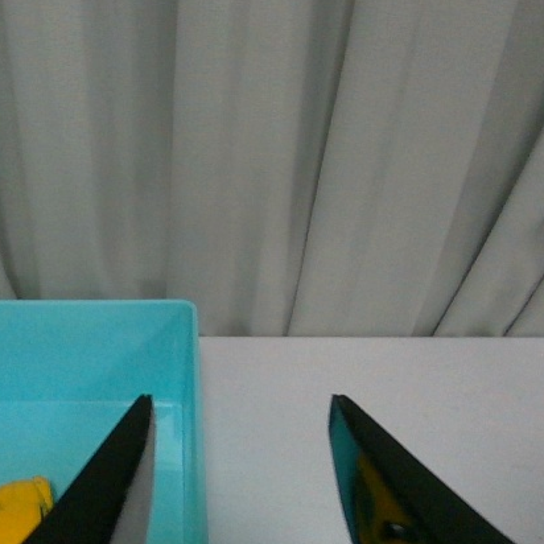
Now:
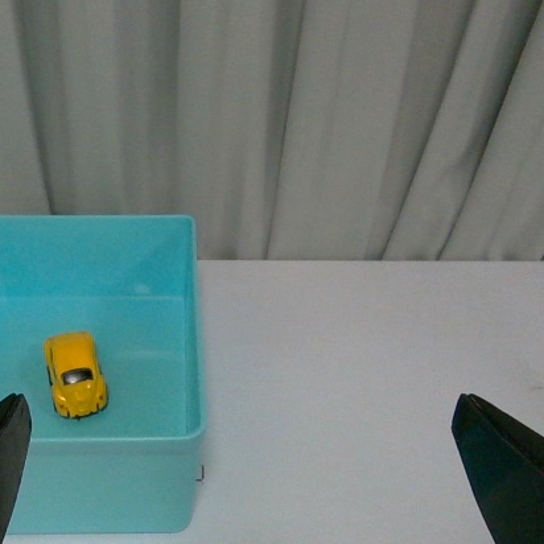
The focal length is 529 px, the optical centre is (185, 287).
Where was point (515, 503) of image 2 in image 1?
on the gripper
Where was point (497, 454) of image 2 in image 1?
on the gripper
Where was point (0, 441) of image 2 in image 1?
on the gripper
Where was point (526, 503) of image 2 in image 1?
on the gripper
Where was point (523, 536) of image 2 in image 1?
on the gripper
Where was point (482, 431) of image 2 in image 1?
on the gripper
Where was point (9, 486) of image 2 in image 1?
on the gripper
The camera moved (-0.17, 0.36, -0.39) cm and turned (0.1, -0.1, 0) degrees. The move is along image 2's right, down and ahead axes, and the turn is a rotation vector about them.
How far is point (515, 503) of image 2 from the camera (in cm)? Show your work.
In image 1: it moves with the camera, so can't triangulate
Depth by eye ~ 8.4 cm
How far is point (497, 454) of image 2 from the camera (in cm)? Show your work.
In image 1: it moves with the camera, so can't triangulate
Depth by eye ~ 8.8 cm
